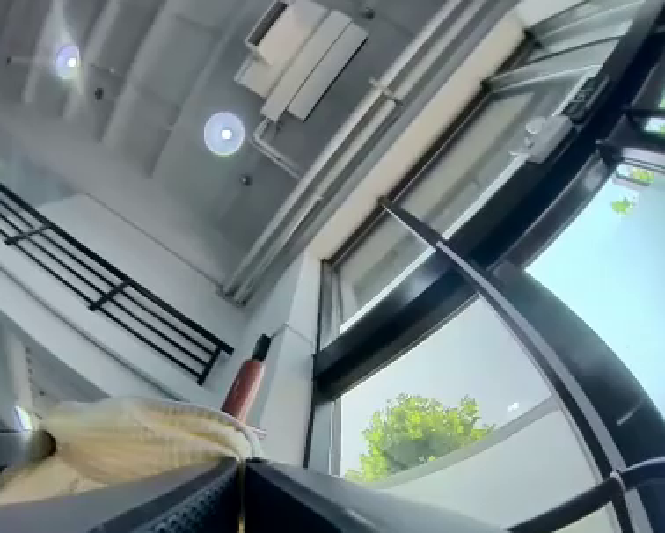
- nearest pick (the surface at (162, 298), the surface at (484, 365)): The surface at (484, 365)
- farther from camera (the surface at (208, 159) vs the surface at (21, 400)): The surface at (208, 159)
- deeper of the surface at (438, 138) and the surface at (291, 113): The surface at (291, 113)
